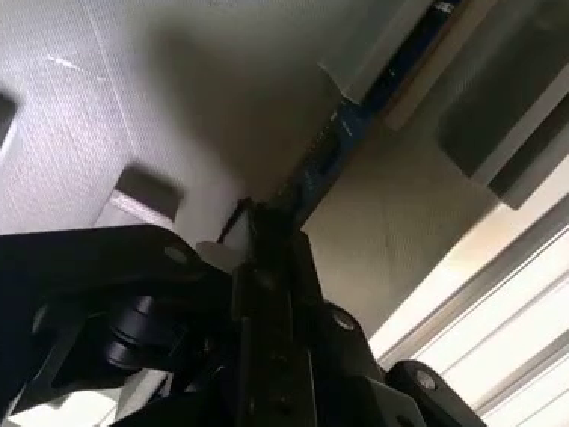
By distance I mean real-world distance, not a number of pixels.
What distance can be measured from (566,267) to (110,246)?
0.144m

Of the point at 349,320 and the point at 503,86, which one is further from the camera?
the point at 503,86

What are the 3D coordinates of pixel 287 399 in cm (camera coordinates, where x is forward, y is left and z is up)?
(8.2, 0.0, -2.6)

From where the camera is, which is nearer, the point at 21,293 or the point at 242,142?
the point at 21,293

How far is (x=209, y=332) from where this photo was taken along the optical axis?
0.110m

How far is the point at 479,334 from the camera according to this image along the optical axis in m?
0.195

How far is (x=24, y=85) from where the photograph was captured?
14.3 cm

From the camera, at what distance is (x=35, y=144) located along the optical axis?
149 mm

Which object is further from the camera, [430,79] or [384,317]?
[384,317]

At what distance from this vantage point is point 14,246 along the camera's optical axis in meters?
0.089

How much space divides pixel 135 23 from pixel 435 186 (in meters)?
0.086

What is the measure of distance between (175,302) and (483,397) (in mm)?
144

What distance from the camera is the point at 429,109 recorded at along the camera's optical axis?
0.153 m

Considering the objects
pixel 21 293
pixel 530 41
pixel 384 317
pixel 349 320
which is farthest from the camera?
pixel 384 317

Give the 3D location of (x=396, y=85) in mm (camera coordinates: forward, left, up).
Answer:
(136, -24, 28)

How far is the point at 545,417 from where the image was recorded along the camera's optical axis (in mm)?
212

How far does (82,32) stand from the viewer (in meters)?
0.140

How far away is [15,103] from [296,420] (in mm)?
109

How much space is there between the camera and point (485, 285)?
187 millimetres

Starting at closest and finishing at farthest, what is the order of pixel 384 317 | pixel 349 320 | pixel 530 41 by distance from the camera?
pixel 349 320, pixel 530 41, pixel 384 317

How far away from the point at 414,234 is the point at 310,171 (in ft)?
0.118

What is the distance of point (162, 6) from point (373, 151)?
62mm

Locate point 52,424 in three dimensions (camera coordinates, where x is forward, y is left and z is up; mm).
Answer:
(200, 82, -75)
